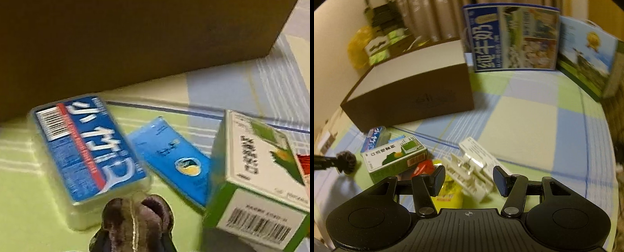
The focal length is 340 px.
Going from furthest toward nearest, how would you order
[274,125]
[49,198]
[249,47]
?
[249,47]
[274,125]
[49,198]

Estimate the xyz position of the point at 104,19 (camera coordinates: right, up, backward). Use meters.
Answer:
(-0.032, 0.070, -0.211)

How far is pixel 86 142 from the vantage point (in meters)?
0.203

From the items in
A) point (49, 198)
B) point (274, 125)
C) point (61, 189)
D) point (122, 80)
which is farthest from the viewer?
point (274, 125)

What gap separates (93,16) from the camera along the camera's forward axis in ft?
0.671

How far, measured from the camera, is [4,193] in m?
0.198

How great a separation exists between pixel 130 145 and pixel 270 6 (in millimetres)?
195

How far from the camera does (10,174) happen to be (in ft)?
0.683

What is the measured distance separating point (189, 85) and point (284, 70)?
0.133 m

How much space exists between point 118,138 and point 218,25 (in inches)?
5.48

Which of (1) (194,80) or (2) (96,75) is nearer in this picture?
(2) (96,75)

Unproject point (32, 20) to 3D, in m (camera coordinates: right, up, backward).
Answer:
(-0.070, 0.063, -0.181)

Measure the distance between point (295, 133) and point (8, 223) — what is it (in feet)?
0.833

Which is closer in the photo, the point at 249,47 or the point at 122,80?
the point at 122,80

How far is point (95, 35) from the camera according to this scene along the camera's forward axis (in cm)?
21.7

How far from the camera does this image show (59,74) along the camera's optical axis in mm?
229

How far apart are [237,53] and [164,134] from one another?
0.436 ft

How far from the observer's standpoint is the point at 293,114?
1.029 feet

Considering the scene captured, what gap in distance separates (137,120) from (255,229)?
13.2cm

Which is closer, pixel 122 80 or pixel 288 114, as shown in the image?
pixel 122 80

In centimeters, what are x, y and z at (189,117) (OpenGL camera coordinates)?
(2.8, 0.7, -27.8)

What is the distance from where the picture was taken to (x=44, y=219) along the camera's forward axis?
19.3cm

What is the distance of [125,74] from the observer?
0.269 meters
